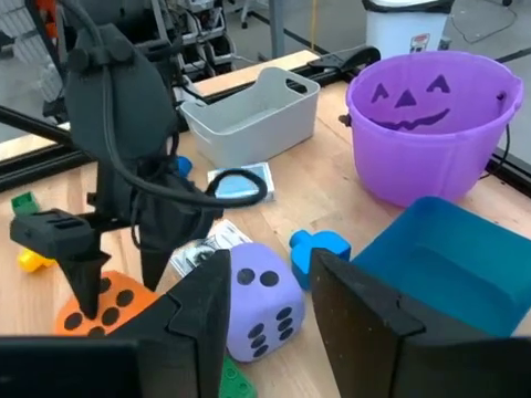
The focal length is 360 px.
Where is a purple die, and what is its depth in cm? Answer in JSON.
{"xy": [268, 307], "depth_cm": 29.7}
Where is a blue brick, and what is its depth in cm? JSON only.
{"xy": [324, 239], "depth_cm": 39.7}
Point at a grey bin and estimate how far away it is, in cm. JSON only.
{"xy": [246, 127], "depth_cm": 49.8}
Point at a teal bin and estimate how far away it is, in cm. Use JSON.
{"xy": [474, 270], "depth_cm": 37.2}
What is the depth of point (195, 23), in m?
2.061
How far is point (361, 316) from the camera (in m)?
0.071
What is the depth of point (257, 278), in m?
0.316
